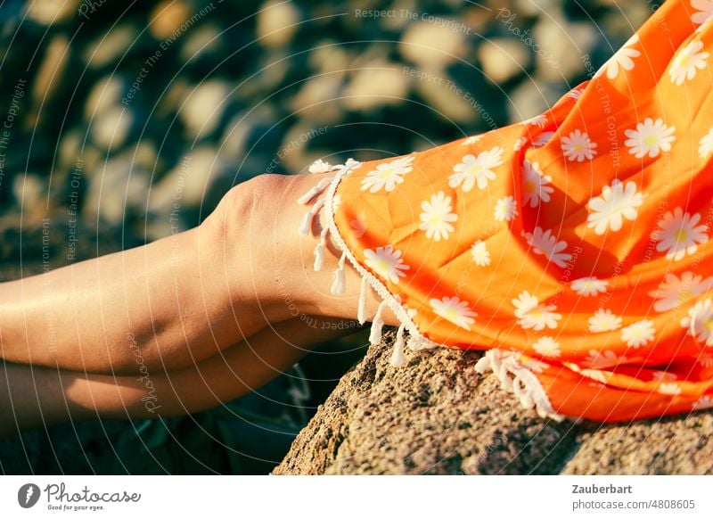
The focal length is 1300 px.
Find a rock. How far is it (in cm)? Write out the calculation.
Location: (375, 86)
Edges: (341, 100), (406, 76)
Size in the image = √((406 - 341)² + (100 - 76)²) = 69 px
Actual size ≈ 10.6 cm
Depth = focal length · actual size / size in the image = 1300 · 10.6 / 69 = 199.7 cm
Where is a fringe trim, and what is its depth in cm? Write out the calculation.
Location: (389, 300)
Edges: (300, 201), (560, 421)
Size in the image = √((560 - 300)² + (421 - 201)²) = 341 px
Actual size ≈ 35.1 cm
Depth = focal length · actual size / size in the image = 1300 · 35.1 / 341 = 133.8 cm
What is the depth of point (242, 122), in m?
2.06
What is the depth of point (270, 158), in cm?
204.1
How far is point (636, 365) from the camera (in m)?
1.31
